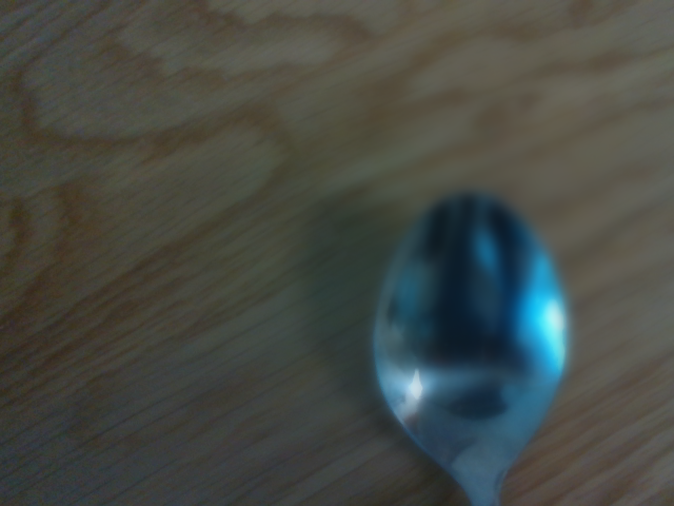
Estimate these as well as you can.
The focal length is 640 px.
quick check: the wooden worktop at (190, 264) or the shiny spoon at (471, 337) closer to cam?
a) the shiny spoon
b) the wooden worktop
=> a
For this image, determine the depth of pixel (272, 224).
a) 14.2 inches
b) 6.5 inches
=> b
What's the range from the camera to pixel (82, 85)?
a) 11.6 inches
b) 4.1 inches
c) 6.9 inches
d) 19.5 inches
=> c
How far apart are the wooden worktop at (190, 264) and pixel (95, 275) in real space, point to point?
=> 1.0 inches.
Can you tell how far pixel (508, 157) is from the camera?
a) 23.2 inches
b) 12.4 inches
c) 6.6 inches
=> c
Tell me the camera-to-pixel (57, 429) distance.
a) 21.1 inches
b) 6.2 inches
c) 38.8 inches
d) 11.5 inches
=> b
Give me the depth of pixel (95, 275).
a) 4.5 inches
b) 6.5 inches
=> b
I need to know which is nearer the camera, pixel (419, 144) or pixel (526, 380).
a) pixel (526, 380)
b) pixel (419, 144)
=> a
